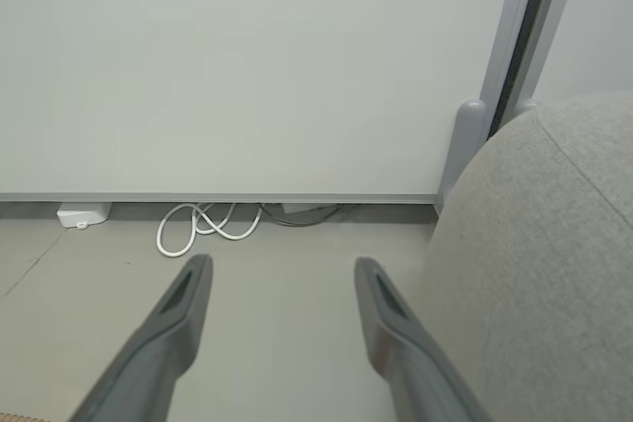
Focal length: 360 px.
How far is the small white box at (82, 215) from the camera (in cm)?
69.9
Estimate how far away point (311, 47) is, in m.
0.490
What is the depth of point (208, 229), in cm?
70.8
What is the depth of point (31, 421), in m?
0.281
